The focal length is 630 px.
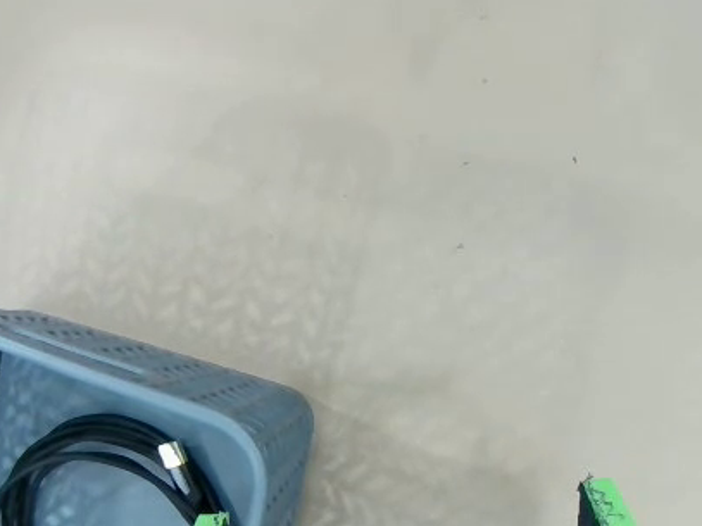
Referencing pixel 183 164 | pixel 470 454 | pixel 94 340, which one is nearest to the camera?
pixel 94 340

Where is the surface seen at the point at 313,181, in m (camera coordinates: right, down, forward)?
(-0.020, -0.043, 0.328)

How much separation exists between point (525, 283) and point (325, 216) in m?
0.109

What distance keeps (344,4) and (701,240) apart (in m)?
0.235

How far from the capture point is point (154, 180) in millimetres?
341

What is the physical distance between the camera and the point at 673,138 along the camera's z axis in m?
0.304

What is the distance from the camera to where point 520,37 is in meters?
0.318

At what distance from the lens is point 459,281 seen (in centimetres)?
31.6

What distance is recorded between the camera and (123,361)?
0.254 m

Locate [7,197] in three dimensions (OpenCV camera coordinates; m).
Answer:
(-0.217, -0.045, 0.355)

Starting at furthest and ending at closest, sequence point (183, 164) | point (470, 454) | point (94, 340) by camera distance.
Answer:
1. point (183, 164)
2. point (470, 454)
3. point (94, 340)

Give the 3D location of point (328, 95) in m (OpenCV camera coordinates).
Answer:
(-0.013, -0.090, 0.330)

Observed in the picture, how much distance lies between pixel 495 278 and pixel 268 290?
11.9cm

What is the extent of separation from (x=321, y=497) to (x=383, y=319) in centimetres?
10.2

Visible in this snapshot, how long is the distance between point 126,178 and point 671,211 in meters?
0.302

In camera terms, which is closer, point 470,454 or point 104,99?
point 470,454

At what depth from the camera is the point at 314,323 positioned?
1.064ft

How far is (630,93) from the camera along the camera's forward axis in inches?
12.15

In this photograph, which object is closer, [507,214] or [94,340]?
[94,340]

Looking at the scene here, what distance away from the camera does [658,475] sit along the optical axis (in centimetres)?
29.5

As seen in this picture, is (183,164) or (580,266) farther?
(183,164)

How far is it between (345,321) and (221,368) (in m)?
0.071

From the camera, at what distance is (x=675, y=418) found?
29.6 cm
